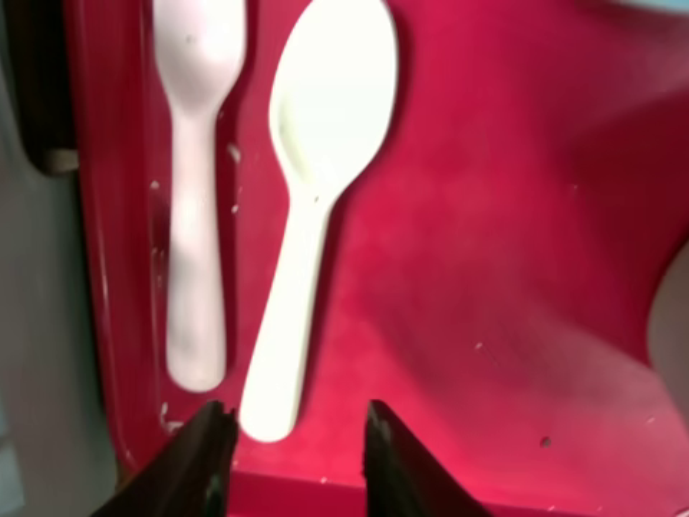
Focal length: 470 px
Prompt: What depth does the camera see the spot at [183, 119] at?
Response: Its depth is about 5.1 in.

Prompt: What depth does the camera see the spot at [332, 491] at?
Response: Its depth is about 8.0 in.

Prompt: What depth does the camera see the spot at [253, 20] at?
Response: Its depth is about 4.9 in.

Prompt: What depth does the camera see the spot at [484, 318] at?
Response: Its depth is about 6.6 in.

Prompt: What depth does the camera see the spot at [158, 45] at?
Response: Its depth is about 4.8 in.

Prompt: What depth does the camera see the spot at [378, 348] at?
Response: Its depth is about 6.8 in.

